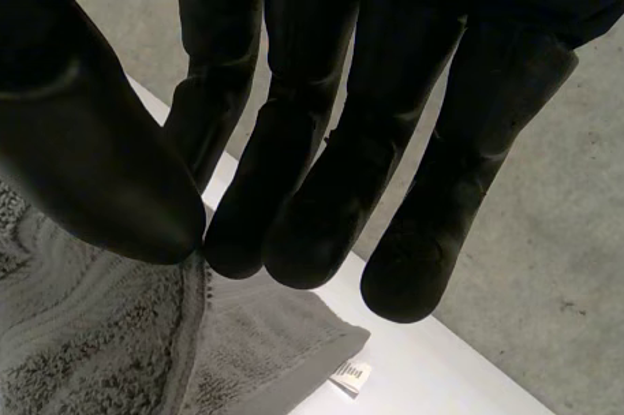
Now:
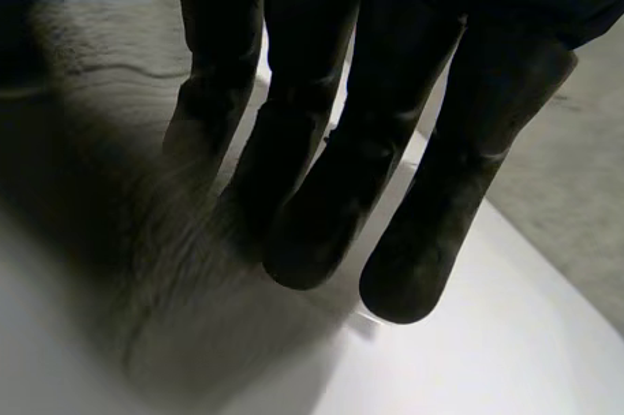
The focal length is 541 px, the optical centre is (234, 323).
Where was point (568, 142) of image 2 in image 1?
[581, 338]
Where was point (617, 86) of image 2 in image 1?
[613, 295]
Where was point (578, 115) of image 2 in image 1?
[585, 317]
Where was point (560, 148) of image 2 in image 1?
[575, 342]
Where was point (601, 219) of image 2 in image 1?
[623, 399]
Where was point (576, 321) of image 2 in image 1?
out of view
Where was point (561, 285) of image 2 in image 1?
out of view
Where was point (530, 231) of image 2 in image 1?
[562, 410]
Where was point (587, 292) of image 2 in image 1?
out of view
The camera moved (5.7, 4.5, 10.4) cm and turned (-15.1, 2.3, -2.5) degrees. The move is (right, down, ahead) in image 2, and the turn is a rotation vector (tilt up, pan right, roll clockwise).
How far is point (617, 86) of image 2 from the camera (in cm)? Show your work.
Match in image 1: (613, 295)
Lens distortion: too large to triangulate
Depth ≈ 48.1 cm
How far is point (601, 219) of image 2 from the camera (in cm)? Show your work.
Match in image 1: (623, 399)
Lens distortion: too large to triangulate
Depth ≈ 52.4 cm
